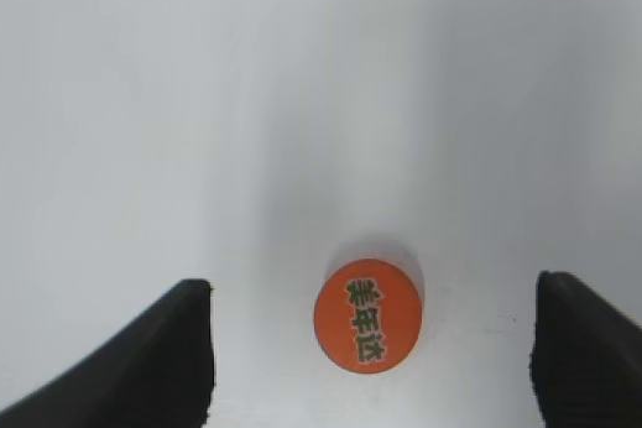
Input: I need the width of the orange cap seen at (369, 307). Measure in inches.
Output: About 1.0 in.
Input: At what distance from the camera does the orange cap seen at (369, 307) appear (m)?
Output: It's roughly 0.141 m from the lens.
